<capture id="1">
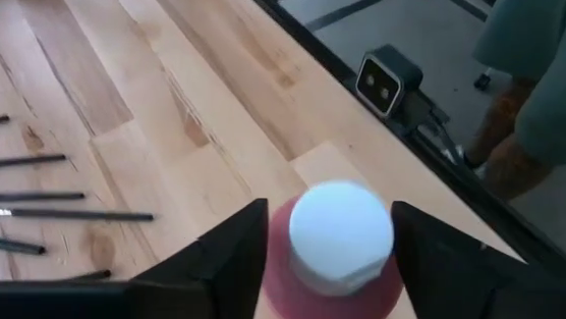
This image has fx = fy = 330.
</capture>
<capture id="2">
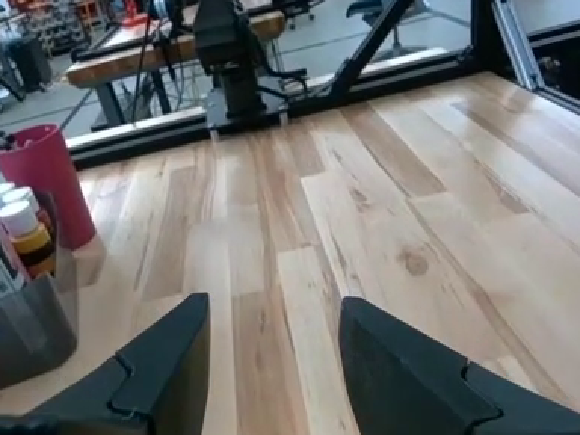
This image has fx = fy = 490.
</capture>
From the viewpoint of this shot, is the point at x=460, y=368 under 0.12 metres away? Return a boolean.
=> true
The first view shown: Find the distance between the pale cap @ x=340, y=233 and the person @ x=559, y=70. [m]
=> 0.658
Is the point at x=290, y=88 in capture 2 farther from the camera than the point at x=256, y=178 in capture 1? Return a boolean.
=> true
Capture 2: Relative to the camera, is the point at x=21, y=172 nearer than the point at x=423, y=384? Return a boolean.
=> false
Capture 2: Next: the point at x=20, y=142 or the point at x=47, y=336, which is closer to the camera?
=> point at x=47, y=336
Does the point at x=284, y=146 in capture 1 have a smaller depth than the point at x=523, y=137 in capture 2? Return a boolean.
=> true
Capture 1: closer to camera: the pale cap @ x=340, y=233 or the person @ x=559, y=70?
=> pale cap
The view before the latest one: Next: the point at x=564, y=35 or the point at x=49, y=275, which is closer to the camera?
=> point at x=49, y=275
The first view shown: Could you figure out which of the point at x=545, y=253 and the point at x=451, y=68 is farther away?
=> point at x=451, y=68
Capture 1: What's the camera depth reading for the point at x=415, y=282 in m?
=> 0.086
